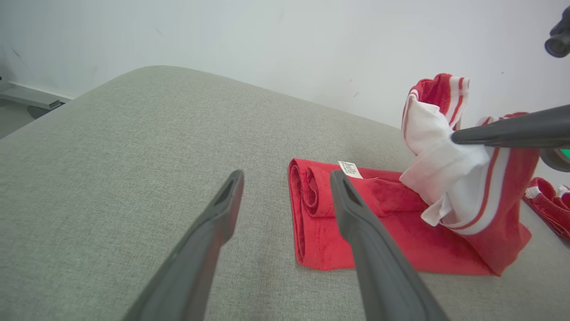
> What distance is the surface at (59,12) from the camera at? Report lengths in mm. Number only.
541
> Report the depth value at the surface at (486,190). Report lengths in mm. Number only.
168
> camera to the surface at (196,172) longer than camera to the surface at (375,41)?
No.
> How much distance separates the camera from the surface at (506,55)? Report lengths in mm. Number only.
557
> distance from camera to the surface at (353,150)? Report lengths in mm. Number only.
324
> Does the surface at (432,148) lie beyond 420 mm of the camera?
No.
> What is the distance between the surface at (506,55) and the surface at (432,148), measured point to point? Report lengths in mm. Number only.
690
> How far is the surface at (486,190) away from the surface at (375,41)? Report lengths in mm. Number only.
517
